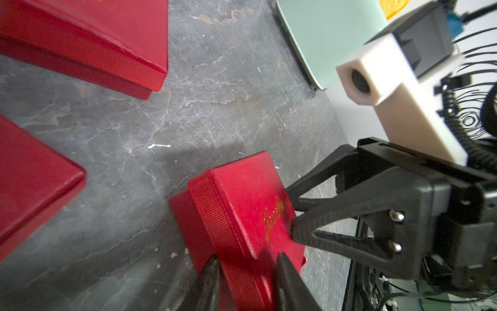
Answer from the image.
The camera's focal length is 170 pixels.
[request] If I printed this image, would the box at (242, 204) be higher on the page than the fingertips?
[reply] Yes.
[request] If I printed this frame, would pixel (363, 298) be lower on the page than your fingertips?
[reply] Yes.
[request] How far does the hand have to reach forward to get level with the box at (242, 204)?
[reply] Approx. 1.0 centimeters.
